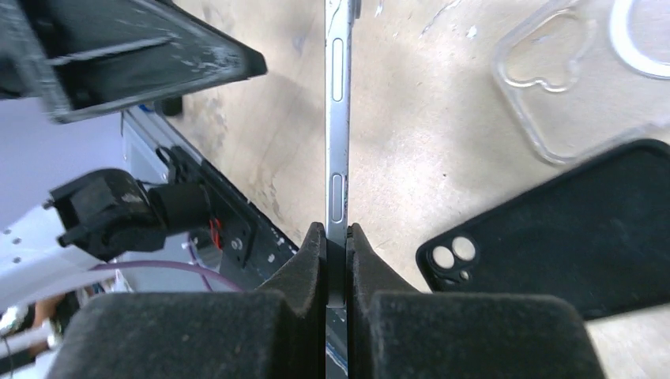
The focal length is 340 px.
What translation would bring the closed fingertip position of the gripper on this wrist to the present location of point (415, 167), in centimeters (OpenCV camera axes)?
(5.4, -3.5, 9.4)

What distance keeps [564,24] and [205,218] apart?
0.39 meters

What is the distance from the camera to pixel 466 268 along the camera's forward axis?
0.751ft

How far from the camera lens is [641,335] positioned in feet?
0.58

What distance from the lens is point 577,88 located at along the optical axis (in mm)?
173

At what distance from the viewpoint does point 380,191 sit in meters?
0.27

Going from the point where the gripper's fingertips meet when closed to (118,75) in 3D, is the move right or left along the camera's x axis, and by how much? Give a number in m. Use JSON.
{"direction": "left", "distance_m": 0.100}

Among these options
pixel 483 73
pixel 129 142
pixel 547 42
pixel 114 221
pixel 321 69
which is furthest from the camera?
pixel 129 142

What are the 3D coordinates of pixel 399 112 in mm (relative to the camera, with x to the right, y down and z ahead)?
(41, -59, 243)

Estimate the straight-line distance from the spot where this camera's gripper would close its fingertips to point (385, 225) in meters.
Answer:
0.13

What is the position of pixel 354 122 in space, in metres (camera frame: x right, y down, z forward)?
(0.010, -0.057, 0.271)

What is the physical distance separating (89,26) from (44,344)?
5.421 feet

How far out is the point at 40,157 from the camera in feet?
1.75

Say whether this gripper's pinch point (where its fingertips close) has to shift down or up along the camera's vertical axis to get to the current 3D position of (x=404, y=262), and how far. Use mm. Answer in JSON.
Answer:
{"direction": "down", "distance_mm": 37}

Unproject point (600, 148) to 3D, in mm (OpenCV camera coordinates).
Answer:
(131, -23, 171)

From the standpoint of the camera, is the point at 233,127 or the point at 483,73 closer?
the point at 483,73

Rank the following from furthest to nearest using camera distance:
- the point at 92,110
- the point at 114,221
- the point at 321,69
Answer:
the point at 114,221 > the point at 321,69 > the point at 92,110

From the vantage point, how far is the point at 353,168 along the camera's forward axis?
0.923 feet

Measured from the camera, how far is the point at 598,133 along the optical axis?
6.72 inches

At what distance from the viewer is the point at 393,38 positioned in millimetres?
235

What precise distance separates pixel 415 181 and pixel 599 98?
0.11 metres

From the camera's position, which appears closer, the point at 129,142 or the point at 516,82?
the point at 516,82

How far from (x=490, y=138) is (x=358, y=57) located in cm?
11.6

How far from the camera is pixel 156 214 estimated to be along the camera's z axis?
0.37 m

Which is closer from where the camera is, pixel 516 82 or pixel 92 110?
pixel 92 110

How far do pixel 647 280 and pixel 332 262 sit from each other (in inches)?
6.62

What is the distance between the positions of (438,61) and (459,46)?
0.01 meters
